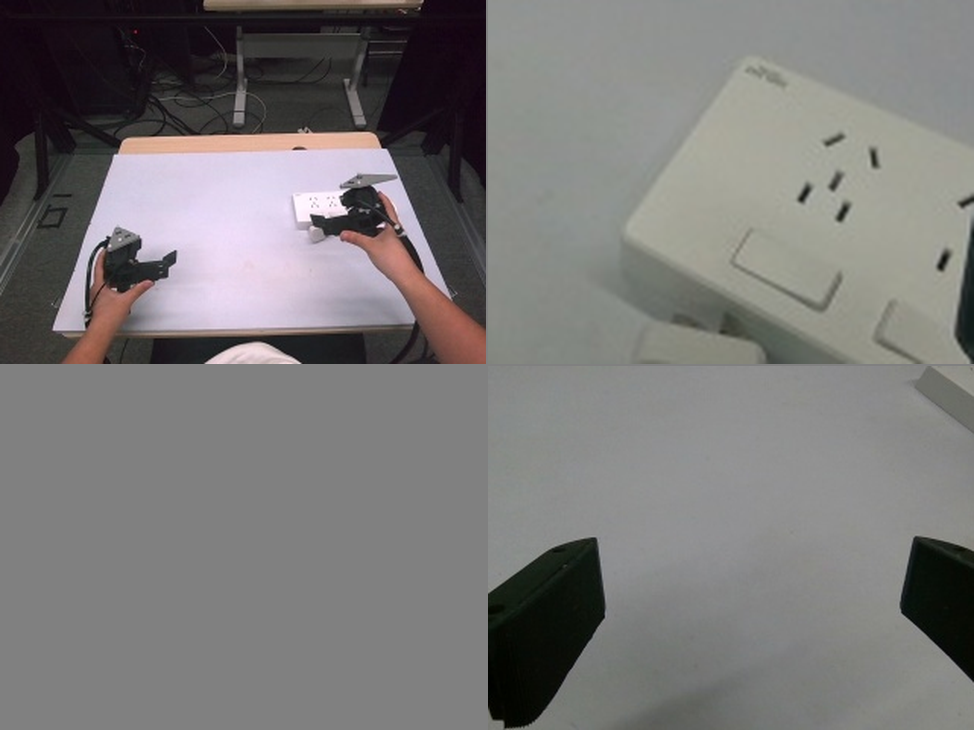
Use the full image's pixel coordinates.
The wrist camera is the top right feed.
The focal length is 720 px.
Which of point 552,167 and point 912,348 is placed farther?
point 552,167

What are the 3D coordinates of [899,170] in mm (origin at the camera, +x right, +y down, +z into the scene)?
(51, -4, 238)

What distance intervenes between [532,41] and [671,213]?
113mm

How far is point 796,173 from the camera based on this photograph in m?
0.234

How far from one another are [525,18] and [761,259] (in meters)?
0.154

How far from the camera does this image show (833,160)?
238 millimetres

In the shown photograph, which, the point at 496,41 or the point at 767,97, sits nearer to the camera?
the point at 767,97

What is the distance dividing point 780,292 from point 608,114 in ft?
0.337

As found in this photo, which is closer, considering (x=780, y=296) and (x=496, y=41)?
(x=780, y=296)

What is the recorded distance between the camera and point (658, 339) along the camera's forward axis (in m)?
0.191

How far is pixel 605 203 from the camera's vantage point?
0.250 m

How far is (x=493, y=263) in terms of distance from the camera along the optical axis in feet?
0.767

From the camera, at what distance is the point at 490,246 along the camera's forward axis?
237 mm

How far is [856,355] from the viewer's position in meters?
0.204

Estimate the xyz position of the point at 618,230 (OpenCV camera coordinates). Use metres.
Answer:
(-0.039, 0.016, 0.245)

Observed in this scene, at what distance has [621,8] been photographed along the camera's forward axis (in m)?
0.301
